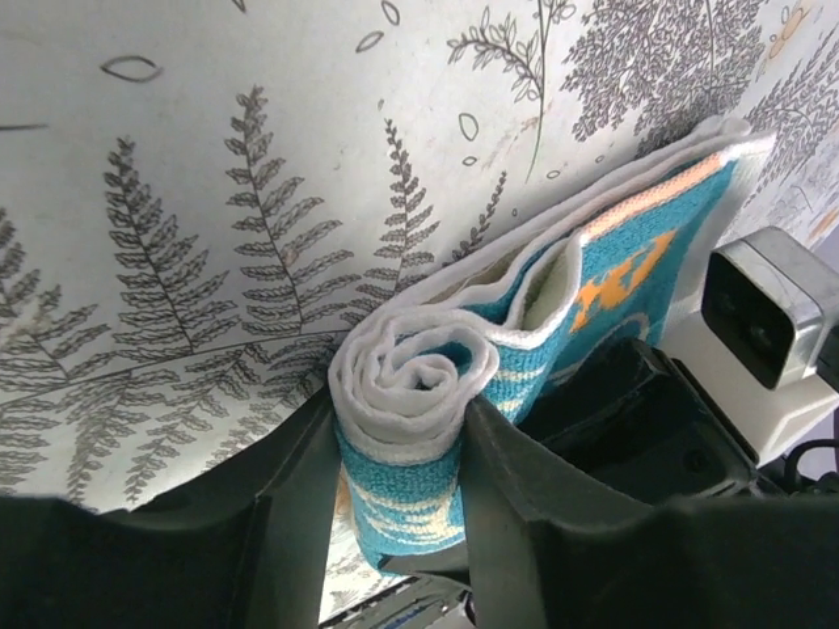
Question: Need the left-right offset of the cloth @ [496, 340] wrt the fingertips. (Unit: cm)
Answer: right by 2.4

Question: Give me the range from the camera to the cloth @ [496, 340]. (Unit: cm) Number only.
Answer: 14.0

